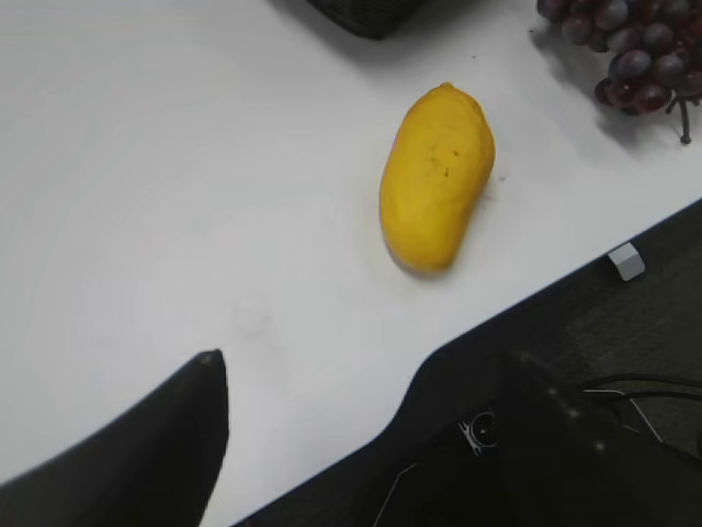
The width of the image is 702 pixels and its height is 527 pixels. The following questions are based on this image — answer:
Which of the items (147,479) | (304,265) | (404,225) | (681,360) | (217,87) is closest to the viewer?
(147,479)

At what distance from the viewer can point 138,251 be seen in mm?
326

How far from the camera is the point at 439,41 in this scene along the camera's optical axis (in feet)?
1.31

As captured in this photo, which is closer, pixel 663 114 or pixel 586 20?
pixel 586 20

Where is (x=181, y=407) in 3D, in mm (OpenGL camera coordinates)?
(-29, -28, -93)

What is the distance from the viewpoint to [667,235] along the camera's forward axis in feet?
4.15

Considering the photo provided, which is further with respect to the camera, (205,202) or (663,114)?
(663,114)

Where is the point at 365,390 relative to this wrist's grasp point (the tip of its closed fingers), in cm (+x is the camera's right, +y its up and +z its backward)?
(0.6, -4.9, -18.1)

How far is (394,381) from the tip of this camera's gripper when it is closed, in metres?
0.19

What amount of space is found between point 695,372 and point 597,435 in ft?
4.28

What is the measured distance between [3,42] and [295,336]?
0.30 meters

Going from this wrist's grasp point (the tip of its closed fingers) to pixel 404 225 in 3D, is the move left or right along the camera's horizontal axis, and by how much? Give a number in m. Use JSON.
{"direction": "right", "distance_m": 0.027}

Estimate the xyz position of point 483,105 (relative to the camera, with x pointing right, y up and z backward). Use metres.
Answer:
(0.093, 0.098, -0.380)

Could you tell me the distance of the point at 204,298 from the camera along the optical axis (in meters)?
0.32

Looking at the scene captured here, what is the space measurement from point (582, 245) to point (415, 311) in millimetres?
117

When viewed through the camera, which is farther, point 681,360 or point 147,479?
point 681,360

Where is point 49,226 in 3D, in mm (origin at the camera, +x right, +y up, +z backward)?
(-182, 11, -330)

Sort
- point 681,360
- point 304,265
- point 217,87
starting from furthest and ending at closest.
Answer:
1. point 681,360
2. point 217,87
3. point 304,265

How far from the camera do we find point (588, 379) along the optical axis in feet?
3.74

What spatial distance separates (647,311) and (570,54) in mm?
979

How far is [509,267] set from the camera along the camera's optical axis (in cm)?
33.4

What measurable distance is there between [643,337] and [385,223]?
3.555 ft

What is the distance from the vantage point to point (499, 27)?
407 millimetres

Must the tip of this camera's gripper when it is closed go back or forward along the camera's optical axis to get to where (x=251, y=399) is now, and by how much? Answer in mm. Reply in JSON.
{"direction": "forward", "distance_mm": 176}

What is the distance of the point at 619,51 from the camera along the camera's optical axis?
339 mm

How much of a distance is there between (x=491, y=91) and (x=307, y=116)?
0.13 m

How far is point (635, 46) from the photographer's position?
332mm
